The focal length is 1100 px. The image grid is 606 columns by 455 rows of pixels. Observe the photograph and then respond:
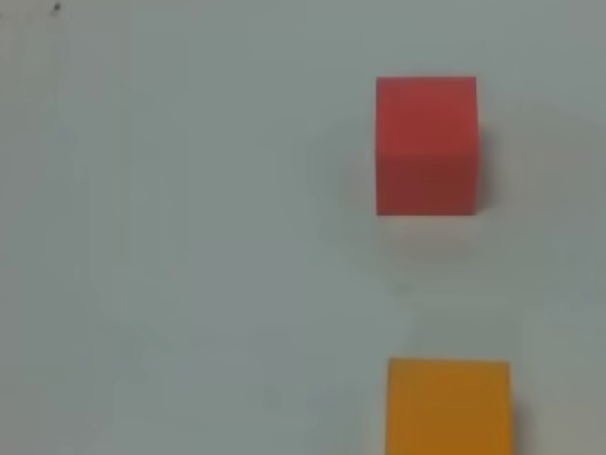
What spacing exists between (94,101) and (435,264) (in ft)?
0.580

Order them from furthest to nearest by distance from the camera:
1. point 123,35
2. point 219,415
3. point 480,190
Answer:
point 123,35
point 480,190
point 219,415

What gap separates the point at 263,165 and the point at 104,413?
130 millimetres

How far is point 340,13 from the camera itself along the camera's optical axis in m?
0.527

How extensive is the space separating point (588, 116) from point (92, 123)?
0.217 meters

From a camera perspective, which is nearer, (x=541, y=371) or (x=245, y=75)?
(x=541, y=371)

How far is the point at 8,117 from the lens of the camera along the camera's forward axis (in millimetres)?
496

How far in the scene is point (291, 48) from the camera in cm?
51.4

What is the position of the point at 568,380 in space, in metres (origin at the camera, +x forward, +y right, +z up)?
(0.395, 0.095, -0.055)

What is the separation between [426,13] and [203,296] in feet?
0.613

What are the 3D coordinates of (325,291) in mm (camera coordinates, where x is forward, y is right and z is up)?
(426, 9, -25)

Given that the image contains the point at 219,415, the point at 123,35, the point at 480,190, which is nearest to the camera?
the point at 219,415

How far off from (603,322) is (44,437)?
208 millimetres

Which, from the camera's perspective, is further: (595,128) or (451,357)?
(595,128)

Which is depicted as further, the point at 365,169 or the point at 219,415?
the point at 365,169

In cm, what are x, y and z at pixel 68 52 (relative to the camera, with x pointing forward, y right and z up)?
(52.2, -11.1, 8.3)

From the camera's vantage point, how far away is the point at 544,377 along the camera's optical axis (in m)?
0.397

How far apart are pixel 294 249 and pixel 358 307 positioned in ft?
0.126

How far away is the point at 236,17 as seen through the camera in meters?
0.530

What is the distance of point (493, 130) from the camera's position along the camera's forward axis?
473 millimetres

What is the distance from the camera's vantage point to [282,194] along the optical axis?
1.505 ft

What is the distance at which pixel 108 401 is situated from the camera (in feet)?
1.317

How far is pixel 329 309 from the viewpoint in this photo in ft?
1.380
